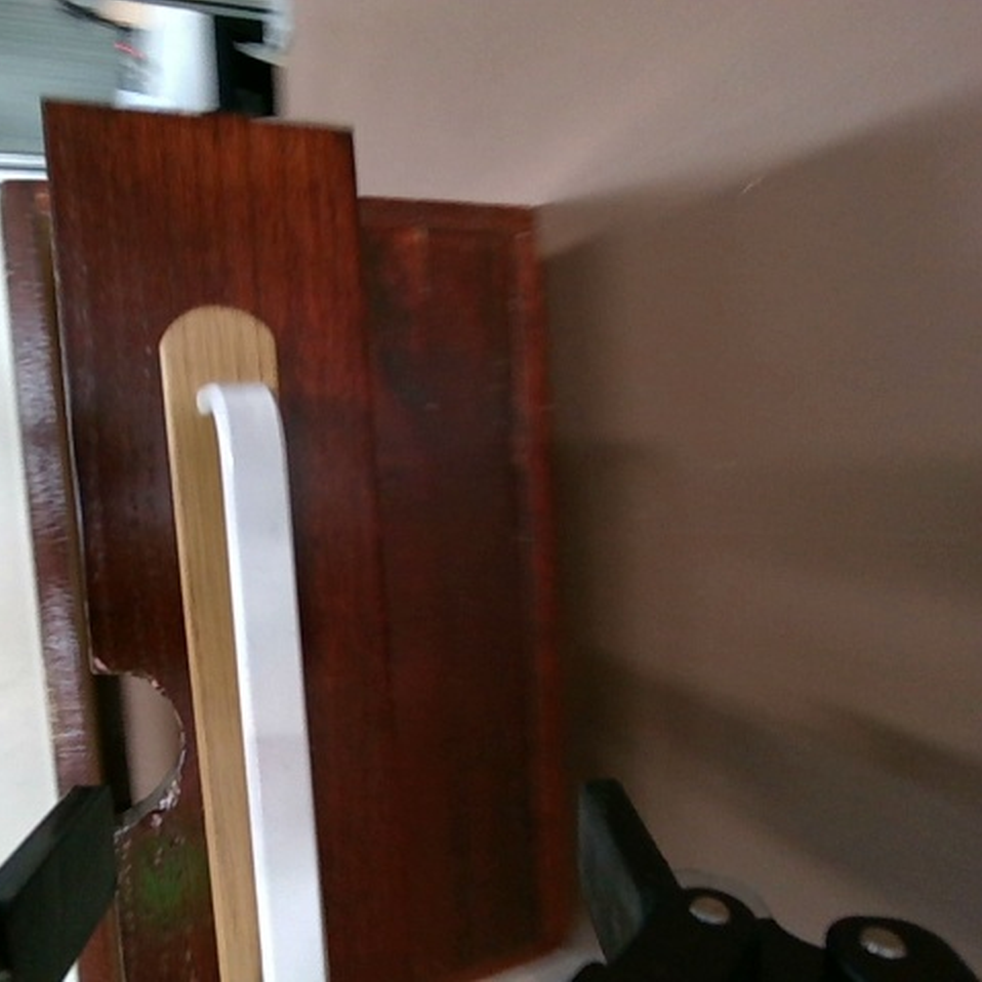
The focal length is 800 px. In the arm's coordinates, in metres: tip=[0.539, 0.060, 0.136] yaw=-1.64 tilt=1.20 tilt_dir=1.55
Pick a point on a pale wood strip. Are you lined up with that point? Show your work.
Pale wood strip: pixel (203, 655)
Spot straight below the gripper: (820, 651)
Offset right in the picture ≈ -0.052 m
Offset up in the picture ≈ 0.005 m
Picture right, in the arm's axes = (cos(yaw), sin(yaw)) = (cos(-1.64), sin(-1.64)) = (-0.069, -0.998)
Picture up, in the arm's axes = (-sin(yaw), cos(yaw)) = (0.998, -0.069)
Move = offset right × picture right + offset up × picture up = -0.052 × (-0.069, -0.998) + 0.005 × (0.998, -0.069) = (0.009, 0.052) m
Goal = tip + move = (0.539, 0.060) + (0.009, 0.052) = (0.548, 0.112) m
Length of the move = √(0.009² + 0.052²) = 0.053 m
Lined up (within 0.02 m)? 0.053 ≥ 0.02, so no
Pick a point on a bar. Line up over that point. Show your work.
Bar: pixel (265, 696)
Spot straight below the gripper: (820, 651)
Offset right in the picture ≈ -0.026 m
Offset up in the picture ≈ 0.003 m
Picture right, in the arm's axes = (cos(yaw), sin(yaw)) = (cos(-1.64), sin(-1.64)) = (-0.069, -0.998)
Picture up, in the arm's axes = (-sin(yaw), cos(yaw)) = (0.998, -0.069)
Move = offset right × picture right + offset up × picture up = -0.026 × (-0.069, -0.998) + 0.003 × (0.998, -0.069) = (0.005, 0.026) m
Goal = tip + move = (0.539, 0.060) + (0.005, 0.026) = (0.544, 0.086) m
Length of the move = √(0.005² + 0.026²) = 0.026 m
Lined up before moving (within 0.02 m)? 0.026 ≥ 0.02, so no
